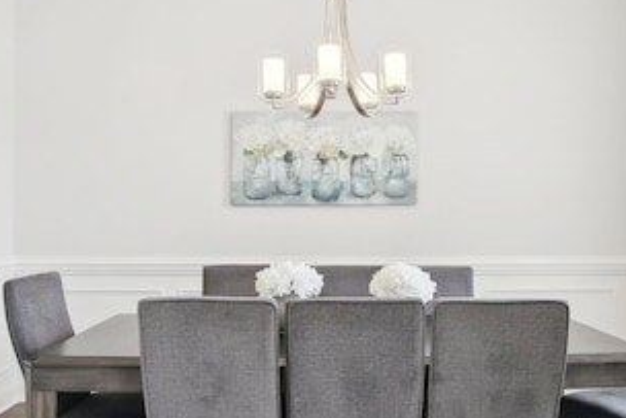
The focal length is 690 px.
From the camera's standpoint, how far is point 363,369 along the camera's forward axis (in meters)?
2.11

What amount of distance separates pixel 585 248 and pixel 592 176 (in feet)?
1.54

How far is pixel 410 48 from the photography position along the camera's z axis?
14.6 ft

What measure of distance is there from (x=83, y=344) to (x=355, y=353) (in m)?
1.04

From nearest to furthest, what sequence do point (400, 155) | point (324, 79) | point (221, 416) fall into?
point (221, 416) → point (324, 79) → point (400, 155)

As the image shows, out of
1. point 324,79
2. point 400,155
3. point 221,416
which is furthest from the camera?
point 400,155

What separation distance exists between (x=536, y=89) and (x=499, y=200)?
76 centimetres

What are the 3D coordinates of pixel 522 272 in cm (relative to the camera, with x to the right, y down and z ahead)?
(136, 41, 443)

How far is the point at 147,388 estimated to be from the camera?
2.15 meters

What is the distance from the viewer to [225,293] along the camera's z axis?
3506 mm

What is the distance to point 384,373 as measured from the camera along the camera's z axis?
83.1 inches

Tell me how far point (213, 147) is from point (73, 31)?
1.16 metres

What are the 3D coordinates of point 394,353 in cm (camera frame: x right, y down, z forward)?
(25, 44, 209)

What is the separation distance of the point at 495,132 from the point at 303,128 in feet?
4.07

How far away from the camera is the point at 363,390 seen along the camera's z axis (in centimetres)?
213

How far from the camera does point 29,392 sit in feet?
7.51

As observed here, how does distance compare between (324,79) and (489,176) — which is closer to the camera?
(324,79)

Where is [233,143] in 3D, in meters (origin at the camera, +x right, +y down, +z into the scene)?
(-0.50, -0.42, 4.44)

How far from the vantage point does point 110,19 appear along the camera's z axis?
449cm

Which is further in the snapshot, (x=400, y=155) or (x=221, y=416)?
(x=400, y=155)

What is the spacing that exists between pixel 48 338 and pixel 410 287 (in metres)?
1.47

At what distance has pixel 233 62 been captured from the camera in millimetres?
4463
